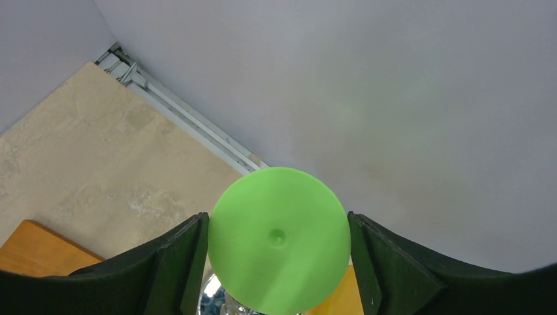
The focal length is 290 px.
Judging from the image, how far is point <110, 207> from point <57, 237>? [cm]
Measured point to point, point <110, 207> and point <57, 237> are 8 cm apart.
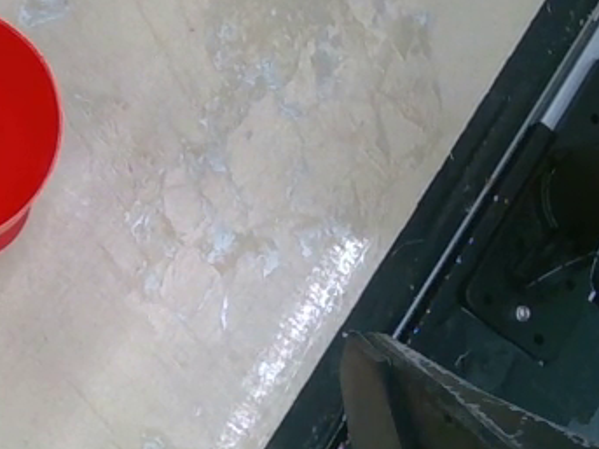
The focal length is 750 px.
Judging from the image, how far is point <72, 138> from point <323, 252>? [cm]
Measured point to point, point <72, 138> and point <323, 252> are 16 cm apart.
